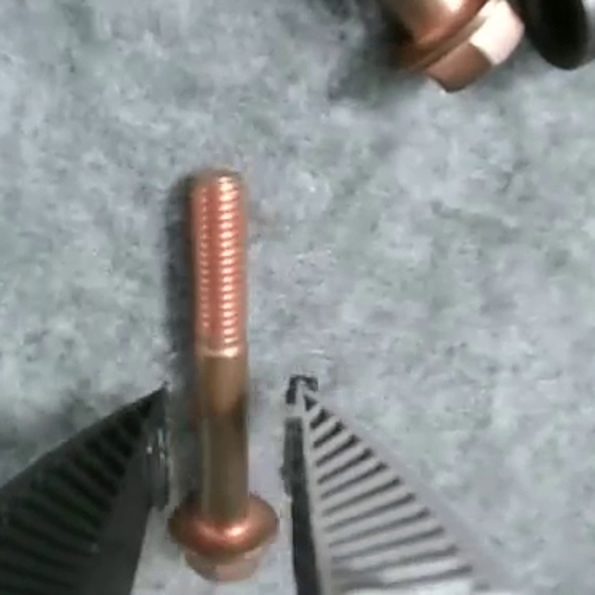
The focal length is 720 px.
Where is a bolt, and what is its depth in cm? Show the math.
Position in the image: (218, 312)
Edge pixels: (223, 171), (223, 557)
Apparent size = 557 − 171 = 386 px
Actual size ≈ 7.0 cm
Depth = focal length × actual size / apparent size = 720 × 7.0 / 386 = 13.1 cm
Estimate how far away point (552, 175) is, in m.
0.128
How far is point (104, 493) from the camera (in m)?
0.099
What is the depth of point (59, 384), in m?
0.133
